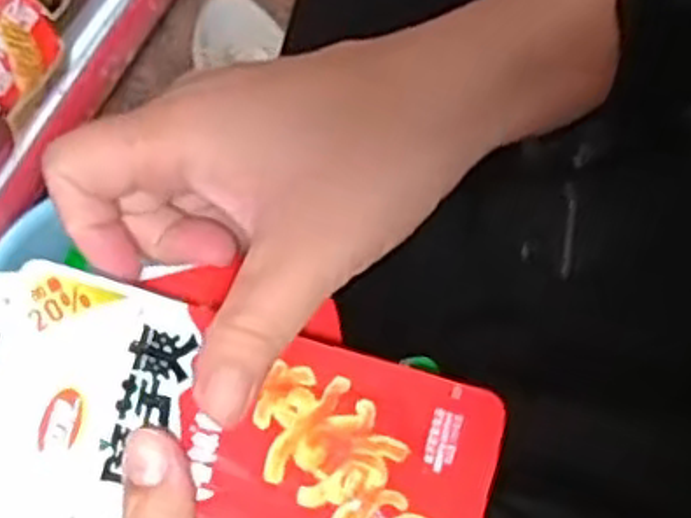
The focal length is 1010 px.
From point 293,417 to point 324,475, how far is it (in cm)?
1.9

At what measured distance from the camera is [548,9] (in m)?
0.29

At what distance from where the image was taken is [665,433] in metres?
0.40

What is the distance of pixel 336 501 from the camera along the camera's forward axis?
0.973 ft

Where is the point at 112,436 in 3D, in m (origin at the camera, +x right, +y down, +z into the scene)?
(-0.066, 0.051, 0.281)

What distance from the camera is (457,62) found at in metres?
0.29

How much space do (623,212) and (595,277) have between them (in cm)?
2.6

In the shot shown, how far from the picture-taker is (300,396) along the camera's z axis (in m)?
0.30

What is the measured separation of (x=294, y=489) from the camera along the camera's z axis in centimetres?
29.3

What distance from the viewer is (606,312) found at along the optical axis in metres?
0.40

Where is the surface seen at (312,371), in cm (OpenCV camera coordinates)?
(-1.0, 3.4, 30.6)

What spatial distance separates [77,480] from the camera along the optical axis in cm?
27.8

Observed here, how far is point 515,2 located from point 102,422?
0.546 ft

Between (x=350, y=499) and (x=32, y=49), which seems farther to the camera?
(x=32, y=49)

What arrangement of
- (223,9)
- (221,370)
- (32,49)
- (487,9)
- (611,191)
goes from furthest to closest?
(223,9)
(32,49)
(611,191)
(487,9)
(221,370)

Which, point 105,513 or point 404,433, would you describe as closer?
point 105,513

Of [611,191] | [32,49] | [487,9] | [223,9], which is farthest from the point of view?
[223,9]

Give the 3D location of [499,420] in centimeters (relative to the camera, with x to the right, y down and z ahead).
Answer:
(4.6, 5.0, 32.0)

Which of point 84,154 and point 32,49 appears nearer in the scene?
point 84,154

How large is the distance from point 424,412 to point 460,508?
0.101 ft

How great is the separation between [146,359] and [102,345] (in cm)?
1.4

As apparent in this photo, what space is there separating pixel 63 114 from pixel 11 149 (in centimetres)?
7.0

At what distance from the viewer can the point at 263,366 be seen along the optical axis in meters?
0.28
